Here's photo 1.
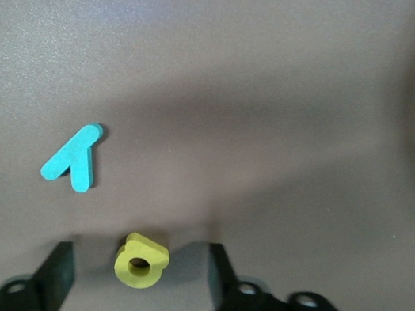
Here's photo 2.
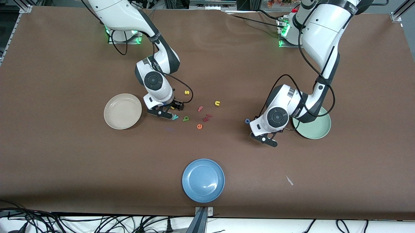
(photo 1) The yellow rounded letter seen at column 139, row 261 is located 0.3 cm from the end effector's fingertips.
